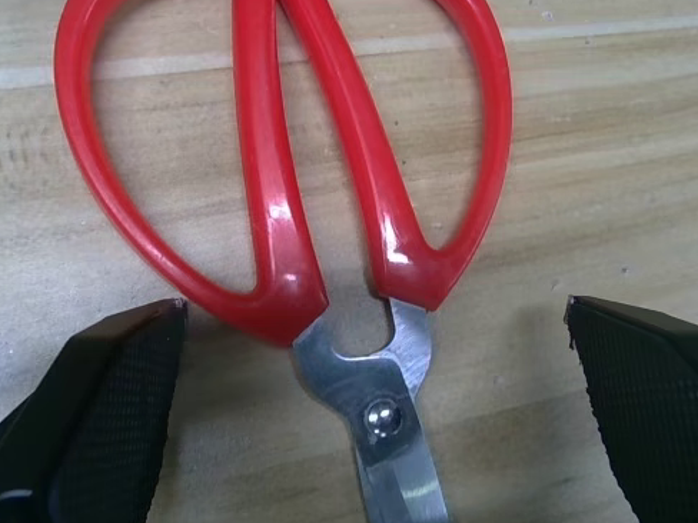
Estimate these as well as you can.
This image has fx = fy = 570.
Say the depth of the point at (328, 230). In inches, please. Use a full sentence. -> The depth of the point at (328, 230) is 4.6 in.
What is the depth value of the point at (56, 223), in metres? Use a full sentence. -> From the lens, the point at (56, 223) is about 0.104 m away.
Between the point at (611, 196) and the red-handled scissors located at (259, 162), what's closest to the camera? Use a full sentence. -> Between the red-handled scissors located at (259, 162) and the point at (611, 196), the nearer to the camera turns out to be the red-handled scissors located at (259, 162).
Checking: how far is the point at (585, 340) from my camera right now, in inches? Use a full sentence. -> The point at (585, 340) is at a depth of 3.8 in.
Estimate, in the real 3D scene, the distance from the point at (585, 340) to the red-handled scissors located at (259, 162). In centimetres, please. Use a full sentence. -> The direct distance between the point at (585, 340) and the red-handled scissors located at (259, 162) works out to 6.5 cm.
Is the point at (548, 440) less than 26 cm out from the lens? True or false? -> true
